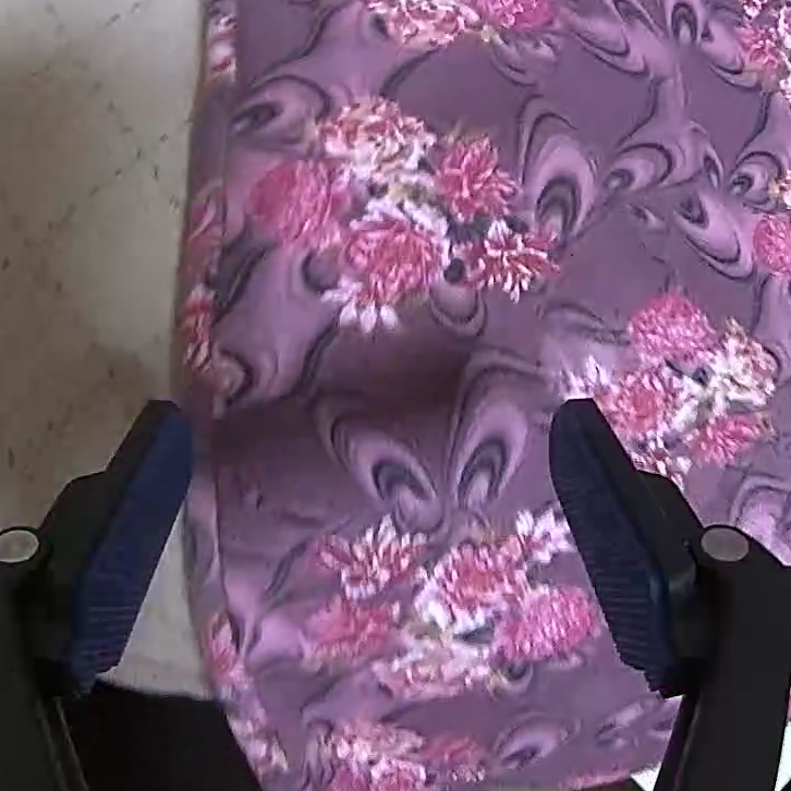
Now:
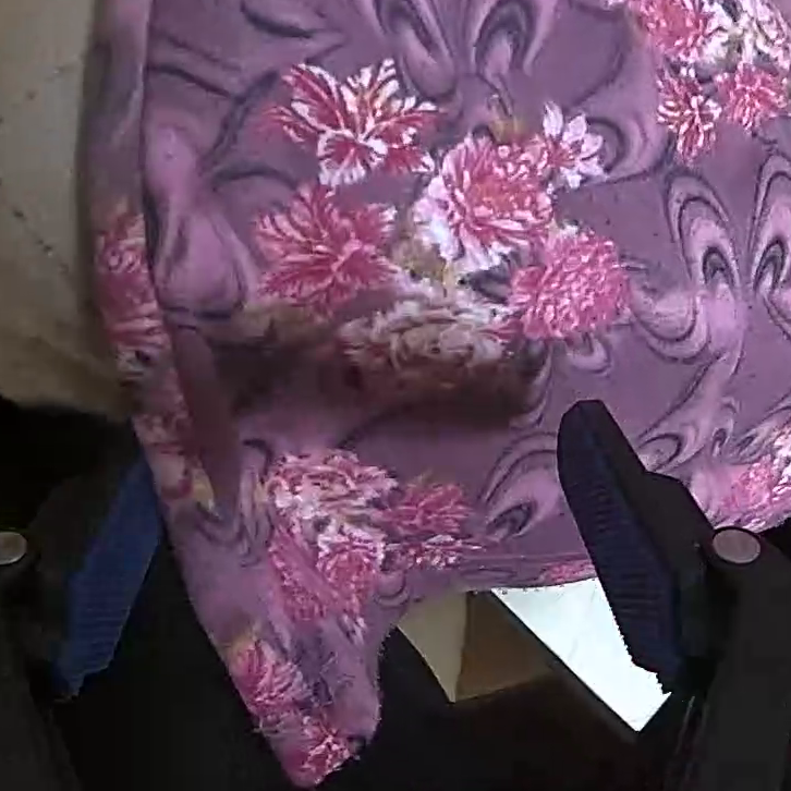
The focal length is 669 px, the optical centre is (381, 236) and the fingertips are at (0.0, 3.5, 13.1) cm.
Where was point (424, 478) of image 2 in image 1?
[445, 738]
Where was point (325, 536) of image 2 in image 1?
[376, 768]
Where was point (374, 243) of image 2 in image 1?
[387, 623]
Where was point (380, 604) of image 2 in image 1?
out of view
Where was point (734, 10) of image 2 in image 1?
[705, 376]
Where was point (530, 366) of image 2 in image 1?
[515, 675]
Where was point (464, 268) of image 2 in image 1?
[456, 629]
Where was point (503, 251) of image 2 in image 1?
[487, 614]
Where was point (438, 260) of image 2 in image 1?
[435, 627]
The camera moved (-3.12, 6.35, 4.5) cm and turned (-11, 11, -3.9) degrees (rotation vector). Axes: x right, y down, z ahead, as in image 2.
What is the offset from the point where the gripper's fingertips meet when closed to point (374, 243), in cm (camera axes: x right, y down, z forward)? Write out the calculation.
In image 1: (387, 623)
Lens distortion: too large to triangulate
Estimated depth: about 11.3 cm
Right of the camera = (x - centre x) * depth / focal length = (374 - 381) * 11.3 / 669 = -0.1 cm
Down from the camera = (y - centre y) * depth / focal length = (243 - 236) * 11.3 / 669 = 0.1 cm
From the fingertips = (right, down, depth) - fingertips = (-0.1, 0.1, 11.3) - (0.0, 3.5, 13.1) = (-0.1, -3.4, -1.8) cm
Between the fingers? no
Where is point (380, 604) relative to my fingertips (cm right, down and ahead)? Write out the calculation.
In image 1: out of view, so can't triangulate
Estimated depth: about 13.9 cm
Right of the camera: about 0.0 cm
Down from the camera: about 8.6 cm
From the fingertips = (right, down, depth) - fingertips = (0.0, 8.6, 13.9) - (0.0, 3.5, 13.1) = (0.0, 5.1, 0.8) cm
Between the fingers? no
